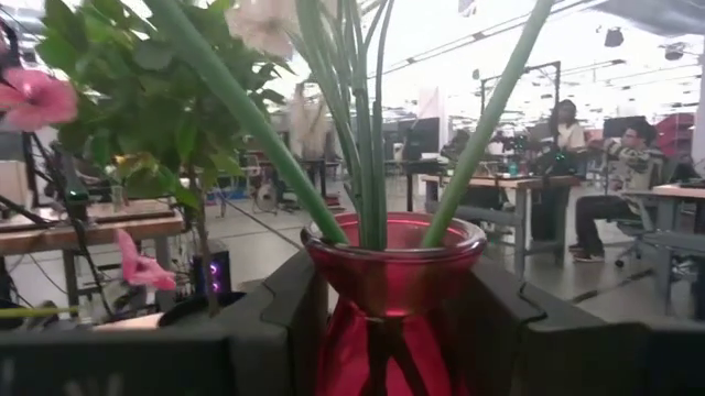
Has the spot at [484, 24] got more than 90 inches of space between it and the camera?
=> yes
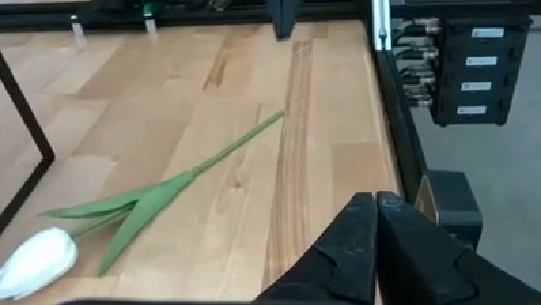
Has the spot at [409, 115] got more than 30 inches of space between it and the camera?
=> no
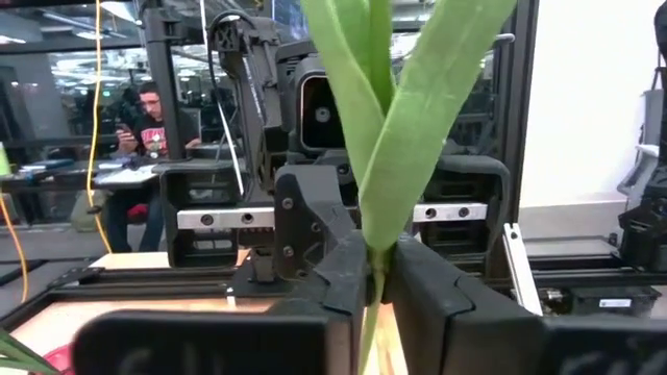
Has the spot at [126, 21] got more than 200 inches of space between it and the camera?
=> no
